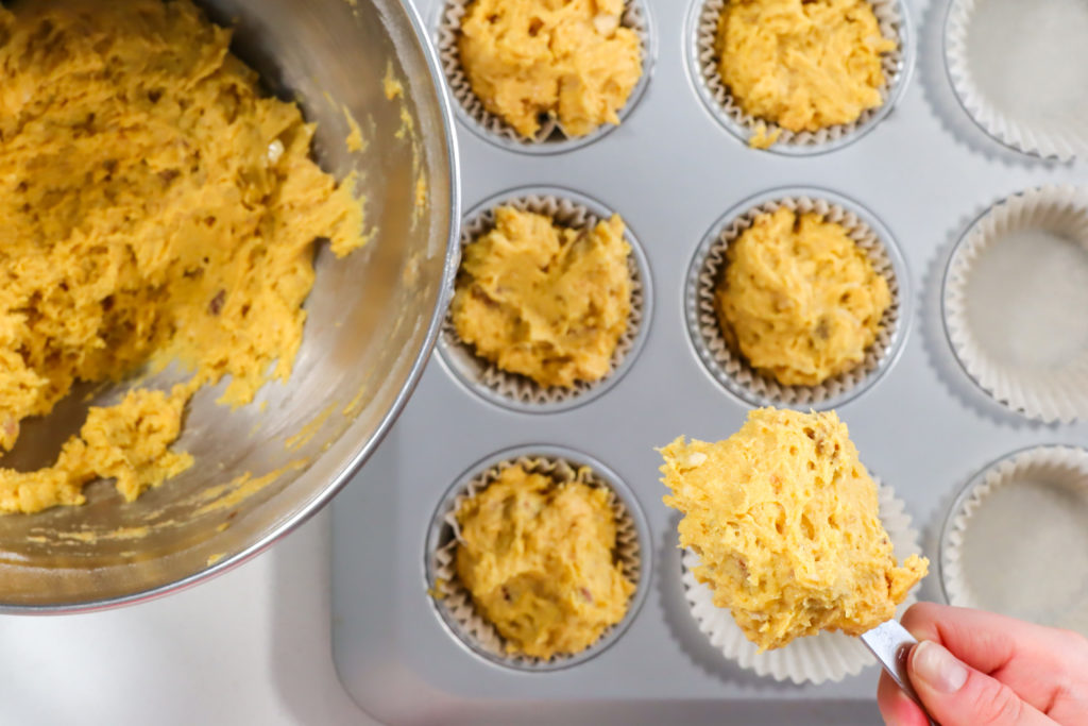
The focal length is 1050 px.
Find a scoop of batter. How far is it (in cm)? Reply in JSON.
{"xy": [787, 528], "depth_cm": 25.8}
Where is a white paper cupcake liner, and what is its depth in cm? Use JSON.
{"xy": [805, 648], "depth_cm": 34.2}
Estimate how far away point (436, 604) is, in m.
0.338
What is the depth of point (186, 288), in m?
0.317
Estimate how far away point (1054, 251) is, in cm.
36.9
